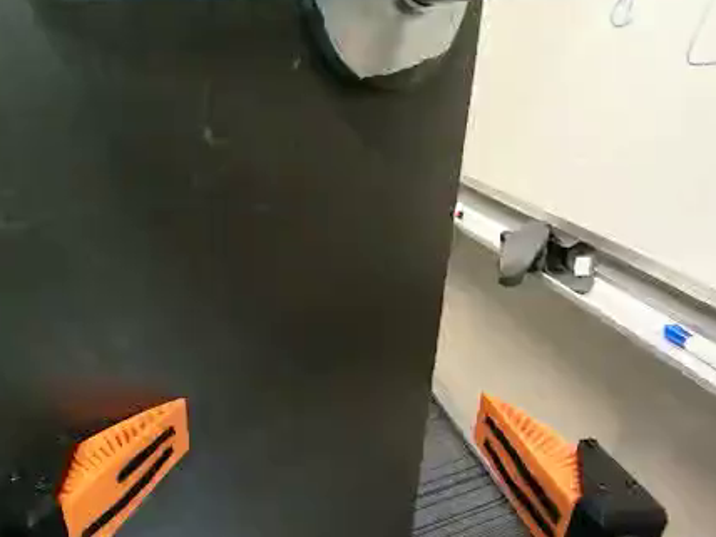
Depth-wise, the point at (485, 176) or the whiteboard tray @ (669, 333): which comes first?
the whiteboard tray @ (669, 333)
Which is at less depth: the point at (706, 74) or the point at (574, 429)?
the point at (706, 74)
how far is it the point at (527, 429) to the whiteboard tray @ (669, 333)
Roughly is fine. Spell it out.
seventeen inches
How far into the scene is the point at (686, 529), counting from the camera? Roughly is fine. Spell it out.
twenty-four inches
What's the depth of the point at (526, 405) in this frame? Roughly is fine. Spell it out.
thirty-six inches
